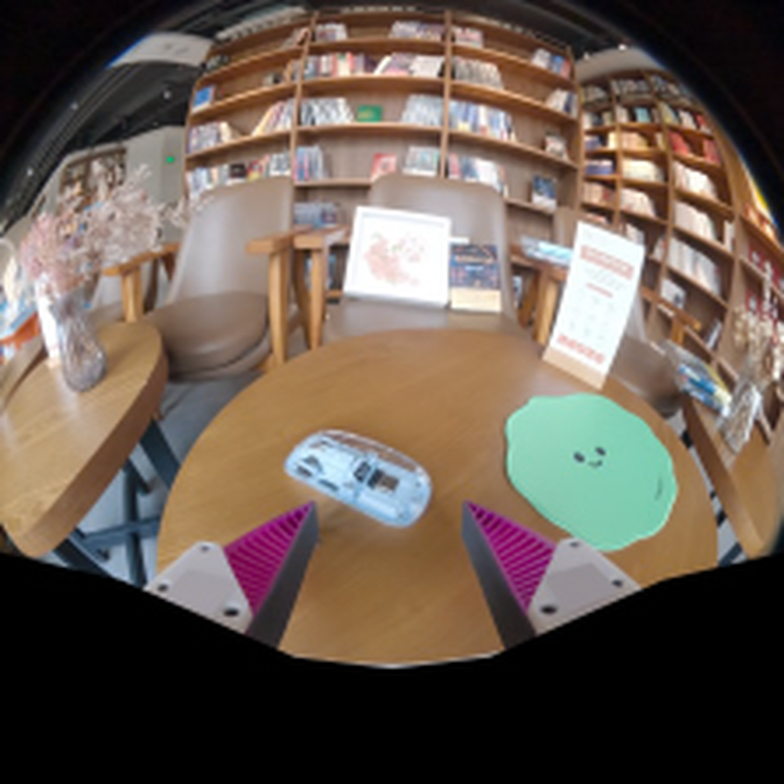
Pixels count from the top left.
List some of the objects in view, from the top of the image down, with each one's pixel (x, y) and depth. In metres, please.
- dark book: [236, 173], 1.426 m
- dark book: [544, 190], 1.477 m
- beige leather chair: [474, 211], 0.847 m
- white framed picture: [393, 253], 0.838 m
- white sign stand: [603, 274], 0.320 m
- dark book: [474, 281], 0.840 m
- beige leather chair: [225, 306], 0.781 m
- green mat: [593, 467], 0.254 m
- transparent computer mouse: [386, 484], 0.217 m

